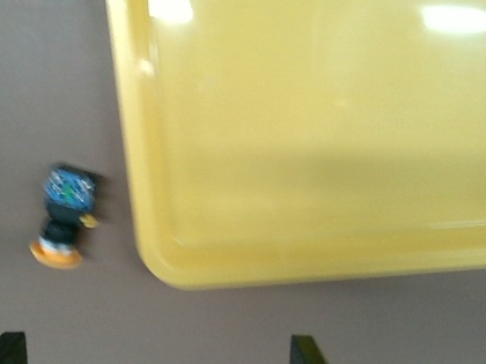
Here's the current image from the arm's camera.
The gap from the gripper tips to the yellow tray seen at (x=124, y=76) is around 8.2 inches.
